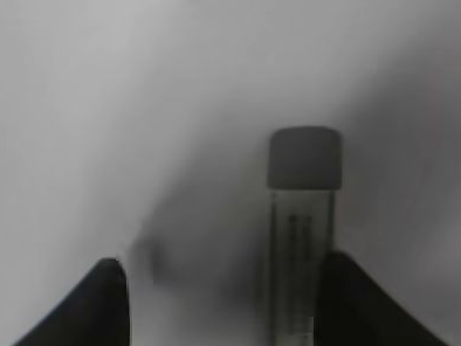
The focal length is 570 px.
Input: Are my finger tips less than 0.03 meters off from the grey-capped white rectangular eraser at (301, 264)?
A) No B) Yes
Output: B
